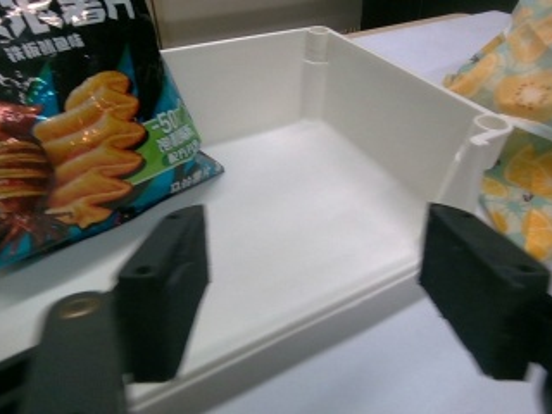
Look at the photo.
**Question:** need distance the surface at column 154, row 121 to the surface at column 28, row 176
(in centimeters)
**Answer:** 7.1 cm

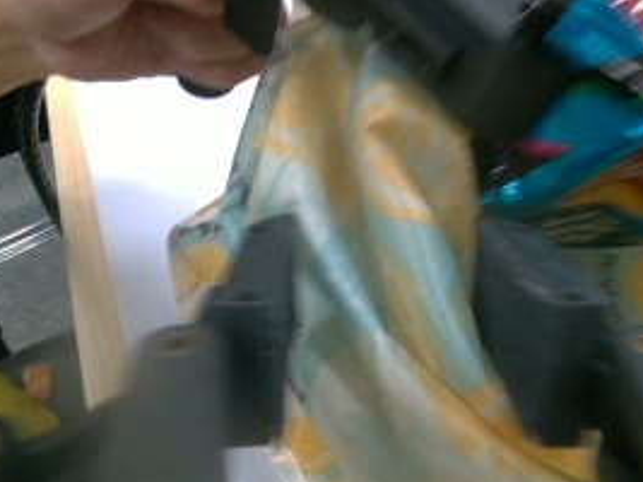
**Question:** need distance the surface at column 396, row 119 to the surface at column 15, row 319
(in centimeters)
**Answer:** 136.7 cm

